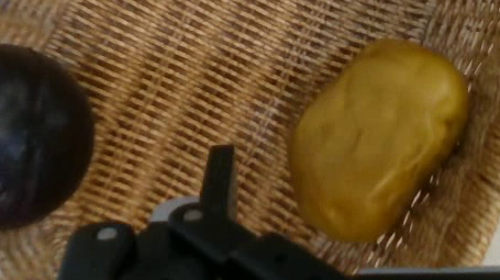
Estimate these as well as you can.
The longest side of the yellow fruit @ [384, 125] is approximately 9.1 cm.
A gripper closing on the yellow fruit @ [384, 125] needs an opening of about 5.5 cm.
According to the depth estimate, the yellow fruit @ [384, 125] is 26.9 cm from the camera.
